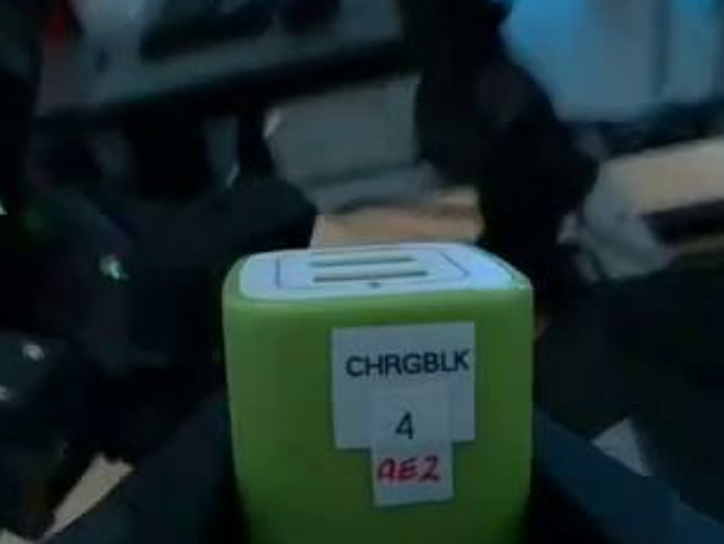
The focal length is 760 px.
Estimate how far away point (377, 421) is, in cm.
7.6
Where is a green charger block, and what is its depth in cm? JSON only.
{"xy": [377, 332], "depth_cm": 7.5}
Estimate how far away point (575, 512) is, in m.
0.07
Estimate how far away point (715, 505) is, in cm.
29.6
